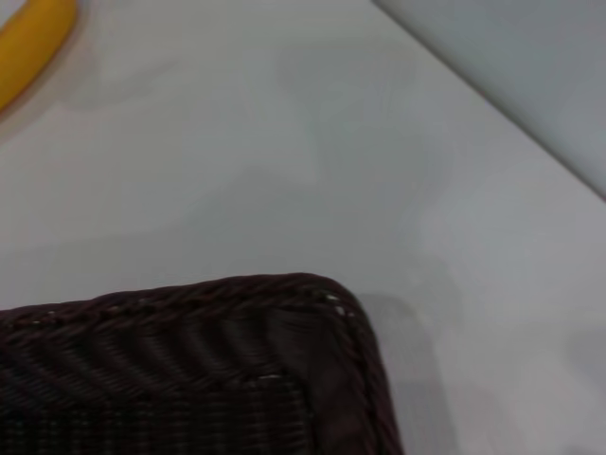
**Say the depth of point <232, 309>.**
11.4 in.

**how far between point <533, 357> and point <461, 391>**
1.9 in.

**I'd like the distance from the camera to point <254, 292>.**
11.3 in.

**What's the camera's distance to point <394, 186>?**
15.9 in.

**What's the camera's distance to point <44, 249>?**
15.9 in.

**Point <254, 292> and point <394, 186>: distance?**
6.2 in.

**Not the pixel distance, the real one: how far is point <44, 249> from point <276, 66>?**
8.6 in.

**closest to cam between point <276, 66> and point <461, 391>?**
Point <461, 391>.

